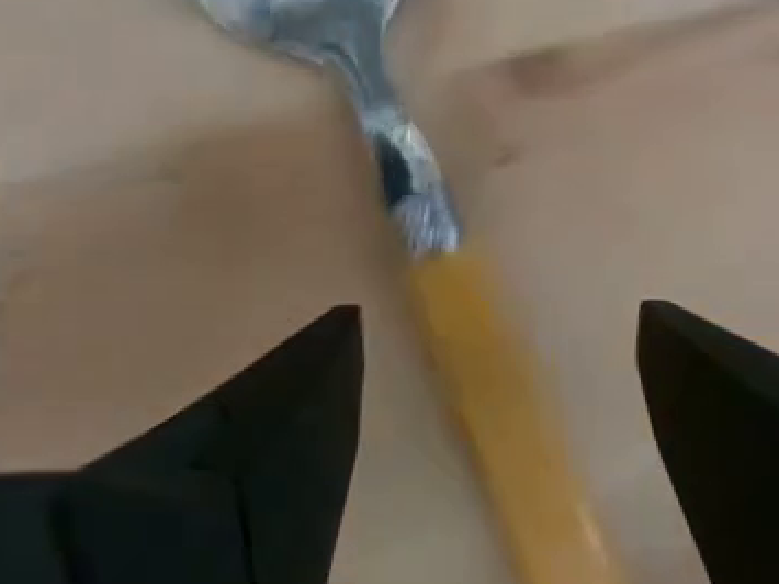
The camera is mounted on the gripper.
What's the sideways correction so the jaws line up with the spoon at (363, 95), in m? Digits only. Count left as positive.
0.023
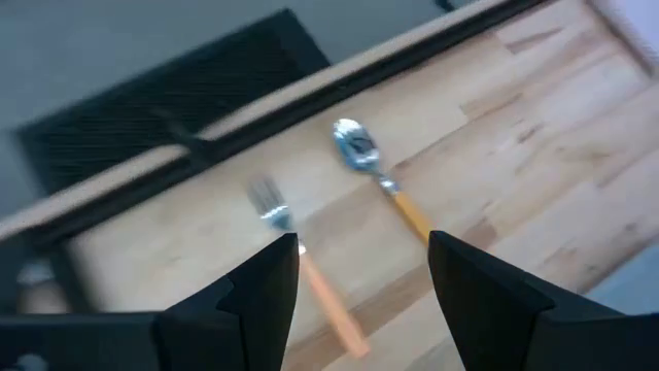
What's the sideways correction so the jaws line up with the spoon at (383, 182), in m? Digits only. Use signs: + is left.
-0.045
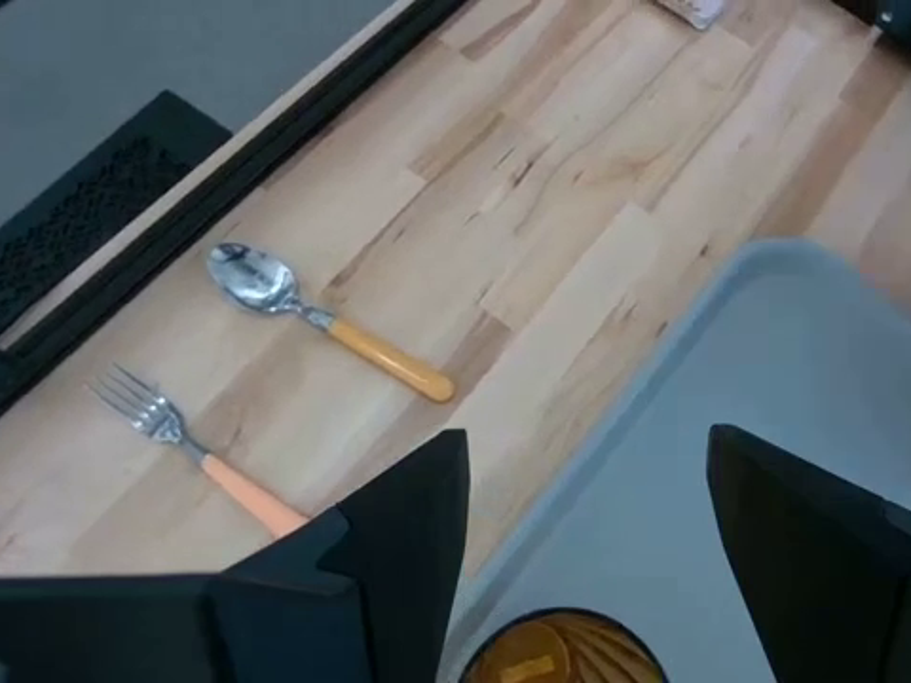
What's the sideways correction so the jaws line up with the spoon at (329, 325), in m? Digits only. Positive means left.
0.154
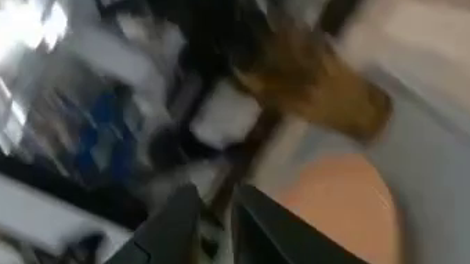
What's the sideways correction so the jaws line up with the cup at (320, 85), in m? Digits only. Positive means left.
-0.136
